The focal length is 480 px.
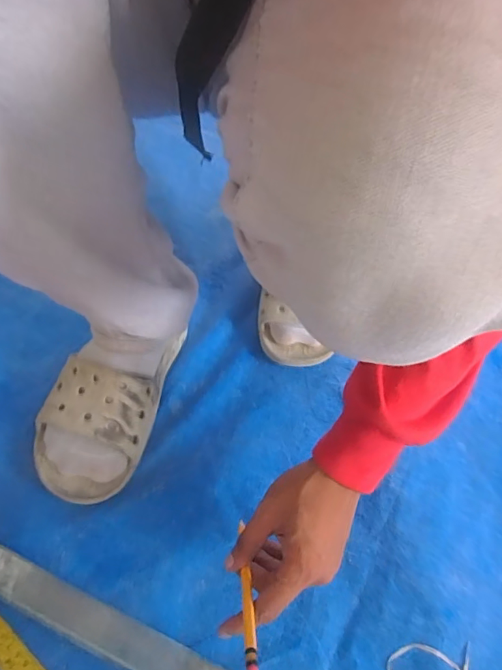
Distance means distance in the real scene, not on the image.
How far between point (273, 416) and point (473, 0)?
42.0cm

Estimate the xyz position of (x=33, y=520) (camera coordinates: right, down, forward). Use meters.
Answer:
(-0.206, 0.178, 0.438)

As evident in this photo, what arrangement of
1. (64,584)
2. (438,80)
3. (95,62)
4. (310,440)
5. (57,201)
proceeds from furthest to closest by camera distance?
(310,440), (64,584), (57,201), (95,62), (438,80)

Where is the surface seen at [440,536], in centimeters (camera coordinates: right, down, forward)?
(18.5, 19.7, 43.6)

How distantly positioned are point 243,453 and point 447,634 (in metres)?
0.254

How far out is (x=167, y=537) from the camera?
431 millimetres

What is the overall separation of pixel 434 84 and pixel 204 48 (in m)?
0.178

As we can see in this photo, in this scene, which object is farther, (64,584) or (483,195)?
(64,584)

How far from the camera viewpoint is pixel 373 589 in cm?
41.0

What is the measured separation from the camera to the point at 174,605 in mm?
395

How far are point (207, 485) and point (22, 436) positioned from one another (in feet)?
0.660

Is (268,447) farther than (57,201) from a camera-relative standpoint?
Yes

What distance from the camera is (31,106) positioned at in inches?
9.16

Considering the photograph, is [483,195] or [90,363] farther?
[90,363]

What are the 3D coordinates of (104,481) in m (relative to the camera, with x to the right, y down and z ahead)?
(-0.143, 0.146, 0.455)

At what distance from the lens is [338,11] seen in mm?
178

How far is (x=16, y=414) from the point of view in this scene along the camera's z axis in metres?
0.514

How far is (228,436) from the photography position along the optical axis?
1.686 feet

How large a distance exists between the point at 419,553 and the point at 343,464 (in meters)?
0.169

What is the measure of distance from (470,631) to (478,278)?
0.369 meters

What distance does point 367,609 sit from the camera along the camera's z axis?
0.398 m

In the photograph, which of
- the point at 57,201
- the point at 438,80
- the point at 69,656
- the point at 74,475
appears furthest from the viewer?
the point at 74,475

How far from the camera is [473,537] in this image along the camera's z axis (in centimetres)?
43.9
